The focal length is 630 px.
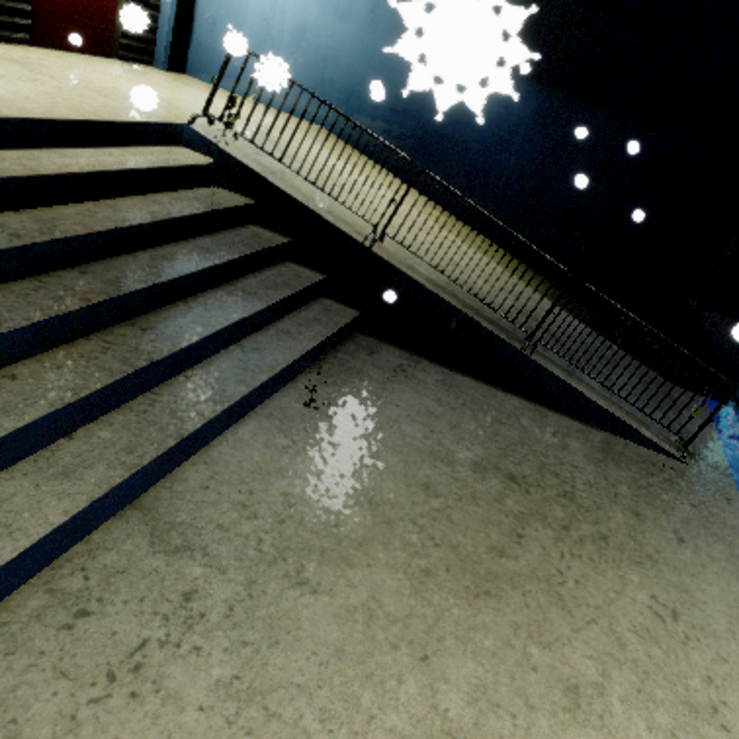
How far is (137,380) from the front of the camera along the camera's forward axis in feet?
15.0

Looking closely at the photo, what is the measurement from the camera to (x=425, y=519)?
458 centimetres

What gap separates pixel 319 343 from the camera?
6.17 m

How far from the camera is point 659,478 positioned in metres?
5.98

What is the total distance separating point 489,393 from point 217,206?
11.2 feet

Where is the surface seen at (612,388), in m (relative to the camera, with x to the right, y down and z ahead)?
(2.94, 0.23, 7.14)

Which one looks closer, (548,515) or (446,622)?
(446,622)

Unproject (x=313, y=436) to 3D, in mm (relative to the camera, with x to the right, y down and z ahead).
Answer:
(-404, 538, 5163)

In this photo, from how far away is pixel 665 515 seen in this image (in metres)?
5.39

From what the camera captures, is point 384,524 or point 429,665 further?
point 384,524

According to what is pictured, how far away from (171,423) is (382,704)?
228 centimetres

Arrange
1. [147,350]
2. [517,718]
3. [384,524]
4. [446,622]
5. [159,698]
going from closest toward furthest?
[159,698]
[517,718]
[446,622]
[384,524]
[147,350]

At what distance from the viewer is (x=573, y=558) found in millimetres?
4568

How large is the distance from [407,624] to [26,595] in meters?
1.94

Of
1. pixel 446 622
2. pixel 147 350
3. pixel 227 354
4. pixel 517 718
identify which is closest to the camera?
pixel 517 718

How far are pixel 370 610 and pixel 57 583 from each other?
1.62 meters

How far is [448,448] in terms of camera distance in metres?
5.50

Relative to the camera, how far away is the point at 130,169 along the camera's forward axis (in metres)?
5.94

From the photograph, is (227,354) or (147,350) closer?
(147,350)

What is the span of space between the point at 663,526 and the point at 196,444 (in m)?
3.91

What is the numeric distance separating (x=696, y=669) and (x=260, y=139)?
23.8 ft

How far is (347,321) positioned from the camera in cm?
677

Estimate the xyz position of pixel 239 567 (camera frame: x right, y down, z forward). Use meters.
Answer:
(-0.71, 1.14, 3.82)
